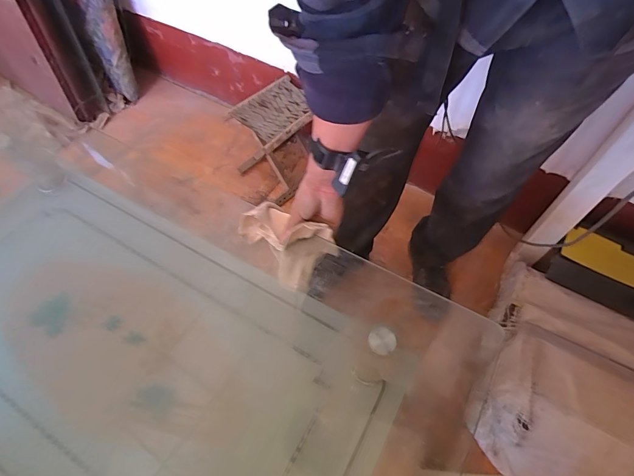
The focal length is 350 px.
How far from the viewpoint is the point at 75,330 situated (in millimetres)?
768

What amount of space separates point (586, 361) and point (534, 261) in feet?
0.974

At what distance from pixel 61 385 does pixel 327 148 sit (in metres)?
0.767

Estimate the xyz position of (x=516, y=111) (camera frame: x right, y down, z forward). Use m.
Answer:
(0.295, -0.187, 0.524)

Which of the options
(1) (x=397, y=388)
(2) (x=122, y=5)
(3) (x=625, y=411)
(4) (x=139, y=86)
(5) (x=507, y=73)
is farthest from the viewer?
(4) (x=139, y=86)

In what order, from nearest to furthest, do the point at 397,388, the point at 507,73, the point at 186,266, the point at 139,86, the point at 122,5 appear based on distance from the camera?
the point at 507,73 → the point at 397,388 → the point at 186,266 → the point at 122,5 → the point at 139,86

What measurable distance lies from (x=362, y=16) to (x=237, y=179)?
3.270 ft

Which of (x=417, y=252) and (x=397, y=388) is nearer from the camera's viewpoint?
(x=397, y=388)

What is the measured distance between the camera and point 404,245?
1128 mm

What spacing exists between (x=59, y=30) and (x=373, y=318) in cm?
146.7

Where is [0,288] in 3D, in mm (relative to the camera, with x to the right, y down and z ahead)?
(-692, 111, 777)

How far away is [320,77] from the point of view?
1.327 feet

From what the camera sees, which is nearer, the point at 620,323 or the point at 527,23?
the point at 527,23

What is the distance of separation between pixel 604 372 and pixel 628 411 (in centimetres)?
8.0

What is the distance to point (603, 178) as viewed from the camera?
0.725 metres

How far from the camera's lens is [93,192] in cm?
99.2

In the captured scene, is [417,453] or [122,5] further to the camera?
[122,5]

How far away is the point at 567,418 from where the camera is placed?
27.00 inches

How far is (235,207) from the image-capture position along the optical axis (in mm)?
1201

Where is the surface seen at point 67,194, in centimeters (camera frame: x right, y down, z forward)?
(-63.9, -11.1, 90.8)

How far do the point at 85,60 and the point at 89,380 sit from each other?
3.823ft

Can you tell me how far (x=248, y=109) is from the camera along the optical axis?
1058 mm

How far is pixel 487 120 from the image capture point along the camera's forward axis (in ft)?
1.903
